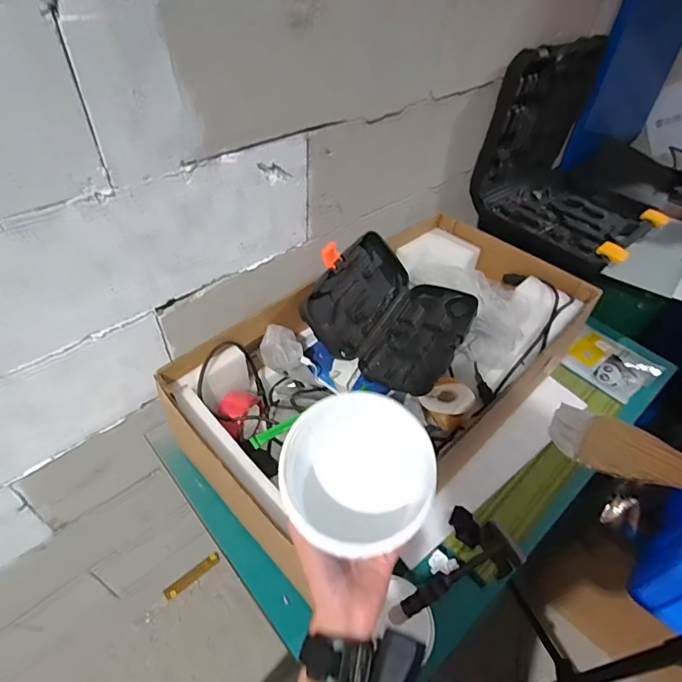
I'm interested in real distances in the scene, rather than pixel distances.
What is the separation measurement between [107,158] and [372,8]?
17.36 inches

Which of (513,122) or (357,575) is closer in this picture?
(357,575)

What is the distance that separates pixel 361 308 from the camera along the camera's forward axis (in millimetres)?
855

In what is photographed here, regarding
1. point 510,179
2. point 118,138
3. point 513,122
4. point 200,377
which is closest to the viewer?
point 118,138

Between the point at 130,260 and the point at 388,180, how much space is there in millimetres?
511

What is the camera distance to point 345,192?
832 mm

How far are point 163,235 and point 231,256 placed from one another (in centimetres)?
12.6

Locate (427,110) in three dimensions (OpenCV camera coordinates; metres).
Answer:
(0.166, -0.440, 0.871)

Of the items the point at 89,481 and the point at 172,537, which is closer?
the point at 89,481

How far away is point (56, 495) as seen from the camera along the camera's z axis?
0.768m

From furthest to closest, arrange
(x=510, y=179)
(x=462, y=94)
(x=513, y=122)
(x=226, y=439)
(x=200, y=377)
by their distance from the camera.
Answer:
(x=510, y=179), (x=513, y=122), (x=462, y=94), (x=200, y=377), (x=226, y=439)

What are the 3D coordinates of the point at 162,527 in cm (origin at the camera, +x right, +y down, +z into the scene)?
(-40.3, 42.1, 103.0)

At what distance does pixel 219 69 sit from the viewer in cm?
55.9

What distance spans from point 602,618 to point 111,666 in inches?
47.88

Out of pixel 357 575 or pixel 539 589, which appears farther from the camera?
pixel 539 589

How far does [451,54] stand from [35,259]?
77.0 centimetres

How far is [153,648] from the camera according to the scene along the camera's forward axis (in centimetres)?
111.6

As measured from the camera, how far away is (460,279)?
0.913 m

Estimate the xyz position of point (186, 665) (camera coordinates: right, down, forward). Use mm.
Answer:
(-374, 786, 1105)

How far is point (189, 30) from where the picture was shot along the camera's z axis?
1.687 ft

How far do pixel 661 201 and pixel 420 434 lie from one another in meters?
1.402

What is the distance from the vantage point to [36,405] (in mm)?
635

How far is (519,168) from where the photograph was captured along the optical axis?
3.883 ft
